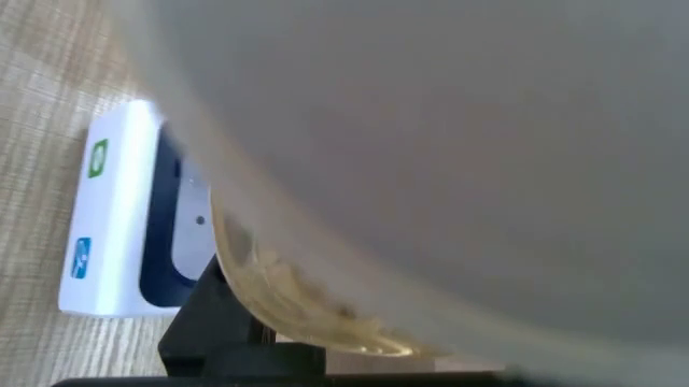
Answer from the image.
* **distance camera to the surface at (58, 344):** 16.5 cm
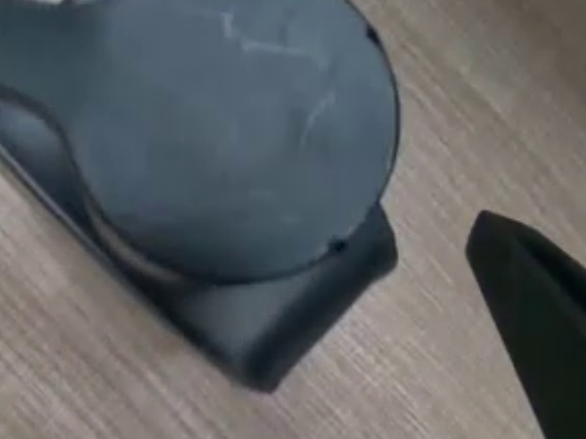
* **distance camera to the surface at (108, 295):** 19.3 cm
